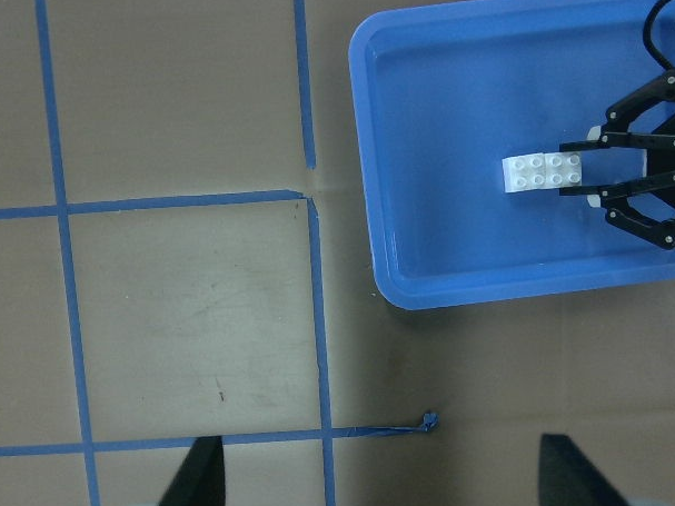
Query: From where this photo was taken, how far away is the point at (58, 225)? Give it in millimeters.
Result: Around 504 millimeters
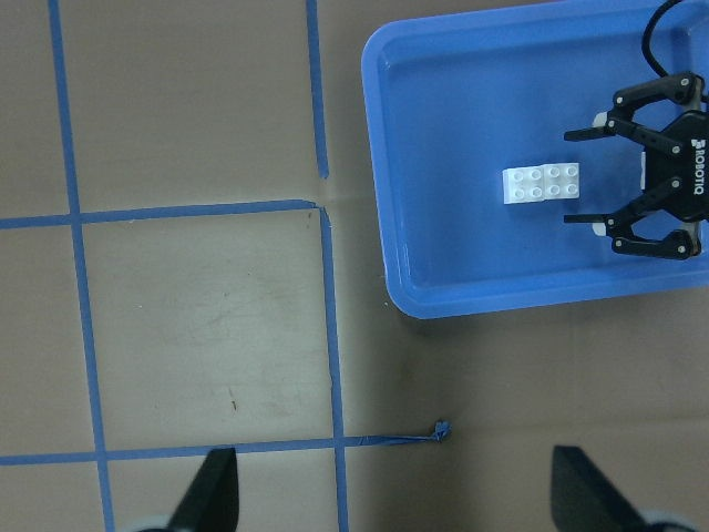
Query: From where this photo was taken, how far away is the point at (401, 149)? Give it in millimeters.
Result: Around 489 millimeters
